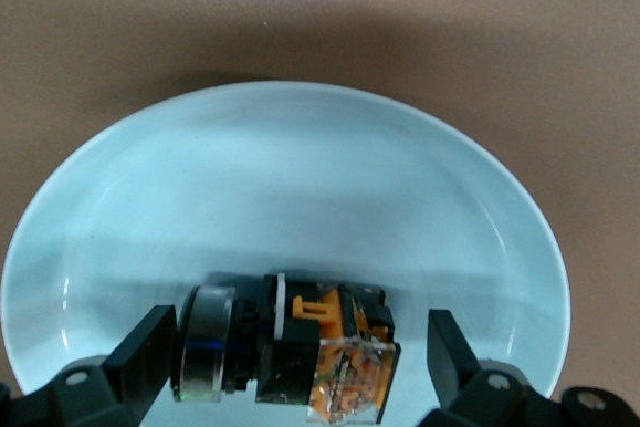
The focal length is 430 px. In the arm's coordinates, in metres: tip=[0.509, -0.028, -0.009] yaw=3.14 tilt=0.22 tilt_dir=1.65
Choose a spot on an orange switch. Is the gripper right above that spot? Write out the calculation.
Orange switch: pixel (311, 344)
Where the gripper would land: (306, 319)
Offset right in the image ≈ 0.003 m
Offset up in the image ≈ 0.020 m, ignoring height (the point only appears below the landing spot because of the viewpoint)
Image right, in the arm's axes = (cos(yaw), sin(yaw)) = (cos(3.14), sin(3.14)) = (-1.000, 0.002)
Image up, in the arm's axes = (-sin(yaw), cos(yaw)) = (-0.002, -1.000)
Move = offset right × image right + offset up × image up = 0.003 × (-1.000, 0.002) + 0.020 × (-0.002, -1.000) = (-0.003, -0.020) m
Target = tip + move = (0.509, -0.028) + (-0.003, -0.020) = (0.506, -0.048) m
Distance to move = √((-0.003)² + (-0.020)²) = 0.02022 m
Lined up (within 0.02 m)? 0.02022 ≥ 0.02, so no
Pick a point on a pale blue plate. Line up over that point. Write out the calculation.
Pale blue plate: pixel (289, 174)
Where the gripper would land: (306, 319)
Offset right in the image ≈ -0.003 m
Offset up in the image ≈ 0.063 m
Image right, in the arm's axes = (cos(yaw), sin(yaw)) = (cos(3.14), sin(3.14)) = (-1.000, 0.002)
Image up, in the arm's axes = (-sin(yaw), cos(yaw)) = (-0.002, -1.000)
Move = offset right × image right + offset up × image up = -0.003 × (-1.000, 0.002) + 0.063 × (-0.002, -1.000) = (0.003, -0.063) m
Target = tip + move = (0.509, -0.028) + (0.003, -0.063) = (0.512, -0.091) m
Distance to move = √(0.003² + (-0.063)²) = 0.063 m
Lined up to begin with (within 0.02 m)? 0.063 ≥ 0.02, so no
